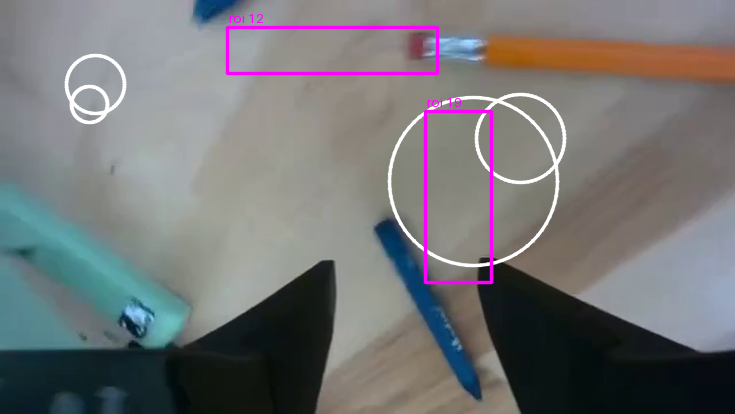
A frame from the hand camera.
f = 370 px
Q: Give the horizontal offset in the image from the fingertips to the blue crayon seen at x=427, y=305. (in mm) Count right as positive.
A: 11
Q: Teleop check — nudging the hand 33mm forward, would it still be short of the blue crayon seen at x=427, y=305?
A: No
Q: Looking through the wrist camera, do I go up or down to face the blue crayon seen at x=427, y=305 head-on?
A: down
